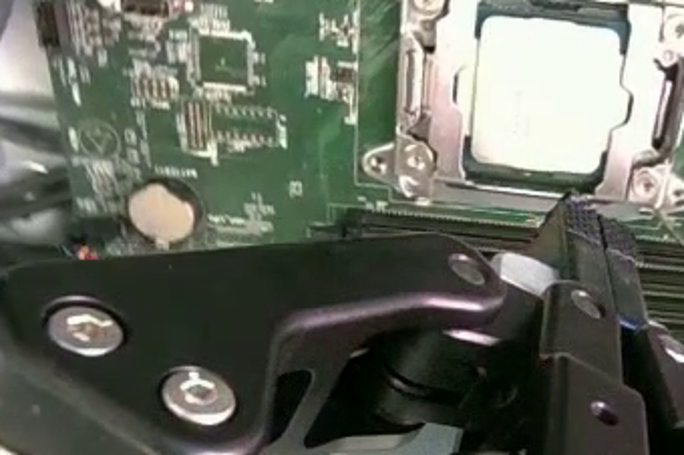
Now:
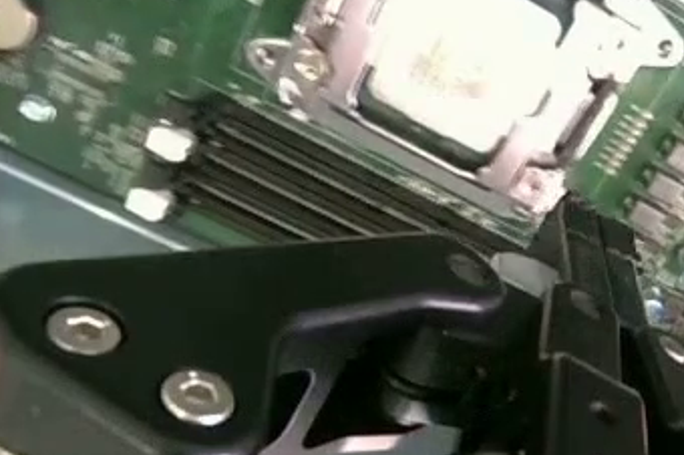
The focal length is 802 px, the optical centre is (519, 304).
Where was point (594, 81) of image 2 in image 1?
[667, 70]
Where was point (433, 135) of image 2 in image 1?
[543, 174]
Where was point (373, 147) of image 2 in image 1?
[495, 204]
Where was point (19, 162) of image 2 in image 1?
hidden
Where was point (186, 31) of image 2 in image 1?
[308, 169]
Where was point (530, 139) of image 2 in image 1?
[629, 145]
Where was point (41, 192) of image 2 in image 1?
hidden
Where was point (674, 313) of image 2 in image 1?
out of view
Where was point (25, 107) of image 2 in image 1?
hidden
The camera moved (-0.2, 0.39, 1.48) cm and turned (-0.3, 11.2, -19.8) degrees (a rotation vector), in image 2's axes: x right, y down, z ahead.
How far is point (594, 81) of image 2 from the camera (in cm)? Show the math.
Match in image 1: (667, 70)
Lens distortion: small
Without the rotation = (667, 70) rotated by (0.3, -11.2, 19.8) degrees = (581, 108)
Disparity in y = 108 - 81 = 27 px
Pixels from centre = 108 - 304 = -196 px
Depth = (focal length · move down - pixels from centre · move ahead) / disparity = (802 · 0.39 - (-196) · 1.48) / 27 = (312.78 - (-290.08)) / 27 = 602.86 / 27 = 22.3 cm
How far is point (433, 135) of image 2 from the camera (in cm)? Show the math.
Match in image 1: (543, 174)
Lens distortion: small
Without the rotation = (543, 174) rotated by (0.3, -11.2, 19.8) degrees = (432, 158)
Disparity in y = 158 - 135 = 23 px
Pixels from centre = 158 - 304 = -146 px
Depth = (focal length · move down - pixels from centre · move ahead) / disparity = (802 · 0.39 - (-146) · 1.48) / 23 = (312.78 - (-216.08)) / 23 = 528.86 / 23 = 23.0 cm
